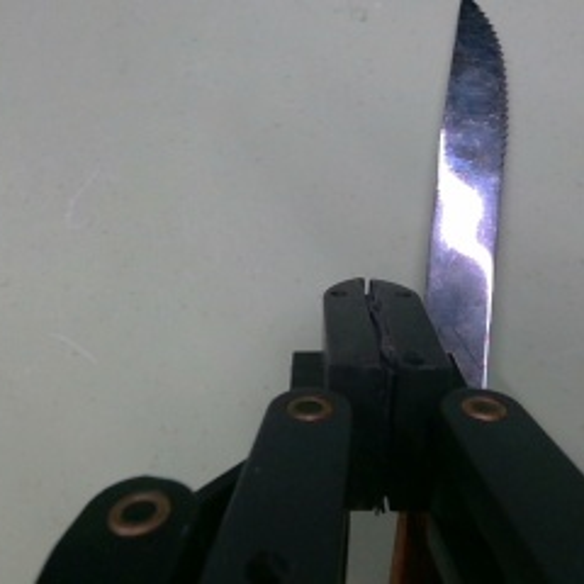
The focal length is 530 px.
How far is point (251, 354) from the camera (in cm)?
11.9
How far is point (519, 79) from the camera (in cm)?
13.1
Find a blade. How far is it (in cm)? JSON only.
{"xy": [470, 183], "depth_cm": 12.4}
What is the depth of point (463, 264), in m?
0.118
